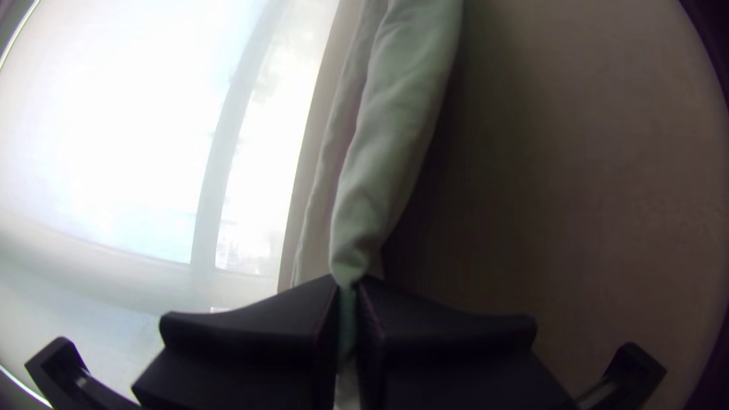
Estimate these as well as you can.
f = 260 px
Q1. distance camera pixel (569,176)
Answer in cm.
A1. 7.3 cm

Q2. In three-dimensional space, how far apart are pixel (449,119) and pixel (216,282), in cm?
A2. 56.2 cm

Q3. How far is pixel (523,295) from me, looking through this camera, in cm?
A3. 8.2 cm

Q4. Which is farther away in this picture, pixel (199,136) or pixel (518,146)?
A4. pixel (199,136)

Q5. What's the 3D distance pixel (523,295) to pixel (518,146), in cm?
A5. 6.4 cm

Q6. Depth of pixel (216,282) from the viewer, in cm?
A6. 52.1 cm

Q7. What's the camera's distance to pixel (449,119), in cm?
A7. 13.6 cm

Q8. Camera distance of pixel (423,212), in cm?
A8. 14.5 cm

